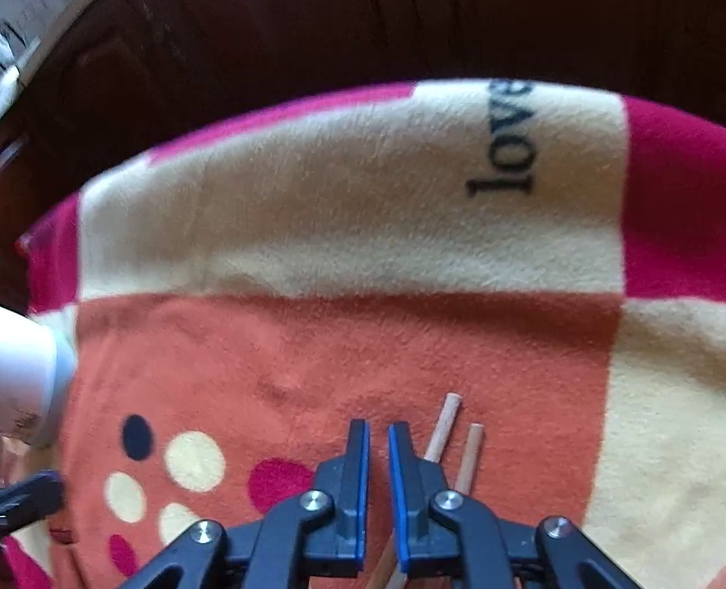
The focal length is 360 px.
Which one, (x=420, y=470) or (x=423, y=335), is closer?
(x=420, y=470)

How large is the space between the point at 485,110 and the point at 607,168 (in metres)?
0.05

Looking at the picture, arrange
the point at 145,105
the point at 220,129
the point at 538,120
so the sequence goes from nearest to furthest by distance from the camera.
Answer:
the point at 538,120 < the point at 220,129 < the point at 145,105

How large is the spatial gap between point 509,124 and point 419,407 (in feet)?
0.37

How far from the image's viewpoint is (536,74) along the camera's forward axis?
15.30 inches

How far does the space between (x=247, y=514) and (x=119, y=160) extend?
35.39 inches

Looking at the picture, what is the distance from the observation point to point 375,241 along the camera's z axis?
5.58 inches

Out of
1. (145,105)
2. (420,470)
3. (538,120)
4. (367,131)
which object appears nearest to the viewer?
(420,470)

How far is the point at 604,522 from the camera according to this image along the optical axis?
8.5cm

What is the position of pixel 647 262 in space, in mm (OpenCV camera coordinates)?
(108, -17, 103)

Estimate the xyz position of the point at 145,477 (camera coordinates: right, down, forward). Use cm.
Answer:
(-12.3, 9.6, 14.8)

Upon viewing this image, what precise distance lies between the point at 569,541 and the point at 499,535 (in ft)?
0.05

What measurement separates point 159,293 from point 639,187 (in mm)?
249

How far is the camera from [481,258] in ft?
0.42

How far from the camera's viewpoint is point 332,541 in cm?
6.4

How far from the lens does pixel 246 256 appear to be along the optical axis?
16.5cm

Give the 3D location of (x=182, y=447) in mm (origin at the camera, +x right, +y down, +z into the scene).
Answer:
(-92, 74, 148)

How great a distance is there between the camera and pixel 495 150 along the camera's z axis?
0.383ft

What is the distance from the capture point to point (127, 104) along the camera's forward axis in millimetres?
530

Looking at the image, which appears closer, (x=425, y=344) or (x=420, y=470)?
(x=420, y=470)

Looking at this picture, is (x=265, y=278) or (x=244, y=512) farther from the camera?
(x=265, y=278)

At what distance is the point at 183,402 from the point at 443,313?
135 mm

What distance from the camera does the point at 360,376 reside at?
13.8cm
